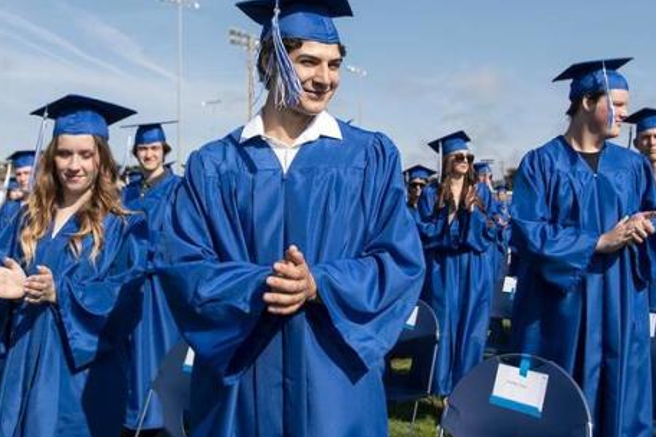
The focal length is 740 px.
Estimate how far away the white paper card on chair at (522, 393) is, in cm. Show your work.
Endpoints: (493, 382), (546, 395)
Real span ≈ 22.7 cm
Span in pixels = √((546 − 493)² + (395 − 382)²) = 55 px
Distance from the camera = focal length × real span / span in pixels = 740 × 22.7 / 55 = 305.4 cm
